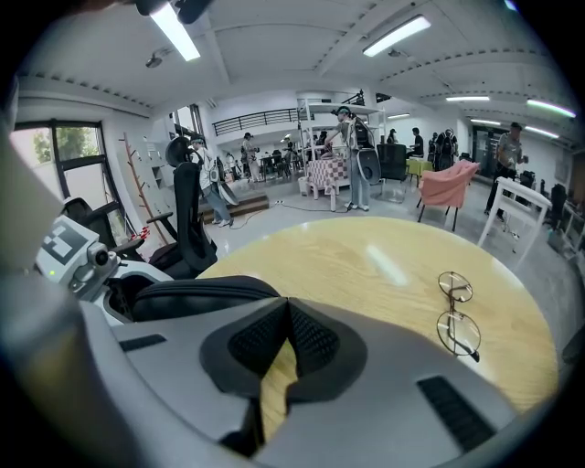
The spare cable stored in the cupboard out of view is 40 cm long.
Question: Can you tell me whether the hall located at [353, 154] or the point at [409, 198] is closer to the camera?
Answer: Looks like the hall located at [353, 154].

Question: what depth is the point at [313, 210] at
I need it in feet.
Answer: Estimated at 7.5 feet.

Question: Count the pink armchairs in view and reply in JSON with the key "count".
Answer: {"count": 1}

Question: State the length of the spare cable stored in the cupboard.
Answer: The spare cable is 40 cm long.

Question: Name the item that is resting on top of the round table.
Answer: A pair of eyeglasses is lying on the round table.

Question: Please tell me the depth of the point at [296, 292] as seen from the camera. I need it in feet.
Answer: It's about 0.6 feet away.

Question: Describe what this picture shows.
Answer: A gripper reaches over a light wooden table in a large white room where several people stand among chairs and equipment.

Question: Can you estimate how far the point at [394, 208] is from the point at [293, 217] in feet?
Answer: Roughly 5.3 feet in a straight line.

